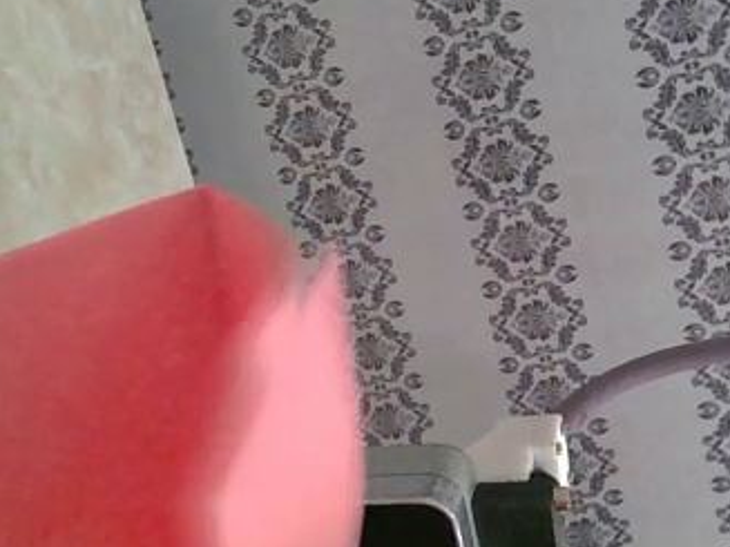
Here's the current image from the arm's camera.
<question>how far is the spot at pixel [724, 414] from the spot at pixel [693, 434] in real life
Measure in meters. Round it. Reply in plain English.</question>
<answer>From the spot at pixel [693, 434] to the spot at pixel [724, 414] it is 0.03 m.</answer>
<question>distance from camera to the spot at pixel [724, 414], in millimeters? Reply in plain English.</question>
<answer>From the viewpoint of this photo, the spot at pixel [724, 414] is 634 mm away.</answer>
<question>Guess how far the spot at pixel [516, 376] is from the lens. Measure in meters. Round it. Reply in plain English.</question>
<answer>In camera coordinates, the spot at pixel [516, 376] has a depth of 0.67 m.</answer>
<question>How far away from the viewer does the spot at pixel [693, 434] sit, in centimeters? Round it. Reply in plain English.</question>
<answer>The spot at pixel [693, 434] sits 64 cm from the camera.</answer>
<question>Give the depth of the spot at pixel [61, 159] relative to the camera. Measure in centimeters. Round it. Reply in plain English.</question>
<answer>The z-distance from the camera to the spot at pixel [61, 159] is 49 cm.</answer>
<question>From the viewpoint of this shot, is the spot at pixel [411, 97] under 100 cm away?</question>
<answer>yes</answer>
